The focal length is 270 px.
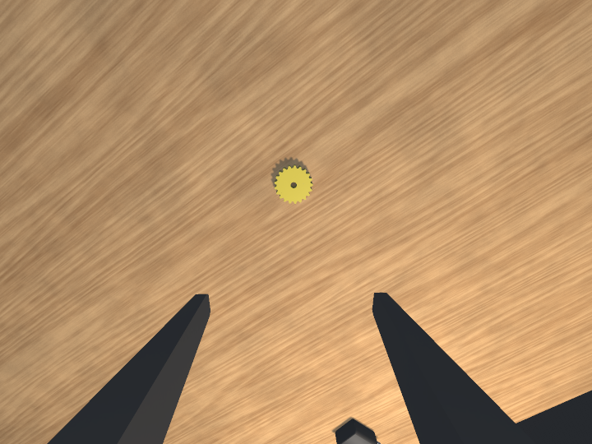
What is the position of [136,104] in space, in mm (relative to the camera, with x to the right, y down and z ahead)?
(-147, -109, 253)

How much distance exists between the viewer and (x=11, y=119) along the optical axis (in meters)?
0.255

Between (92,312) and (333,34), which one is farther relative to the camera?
(92,312)

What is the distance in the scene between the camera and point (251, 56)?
0.243 meters

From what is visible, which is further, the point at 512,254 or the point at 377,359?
the point at 377,359

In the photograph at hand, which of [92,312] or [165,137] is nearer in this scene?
[165,137]

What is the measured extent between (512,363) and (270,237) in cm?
38.6

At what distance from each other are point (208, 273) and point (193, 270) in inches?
0.66

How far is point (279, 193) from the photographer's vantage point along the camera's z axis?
0.278 metres

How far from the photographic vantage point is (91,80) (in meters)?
0.246

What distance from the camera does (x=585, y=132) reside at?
276 millimetres

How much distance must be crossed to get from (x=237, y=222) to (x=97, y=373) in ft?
0.960

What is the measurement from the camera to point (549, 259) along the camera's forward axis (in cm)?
32.7

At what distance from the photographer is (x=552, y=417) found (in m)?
1.576

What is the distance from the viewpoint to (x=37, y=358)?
353 millimetres

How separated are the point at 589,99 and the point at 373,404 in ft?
1.456

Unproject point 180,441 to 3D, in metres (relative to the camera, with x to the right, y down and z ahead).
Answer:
(-0.176, 0.334, 0.418)

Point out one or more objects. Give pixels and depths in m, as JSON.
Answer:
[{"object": "gear", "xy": [291, 178], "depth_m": 0.273}, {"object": "plug", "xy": [355, 434], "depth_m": 0.394}]
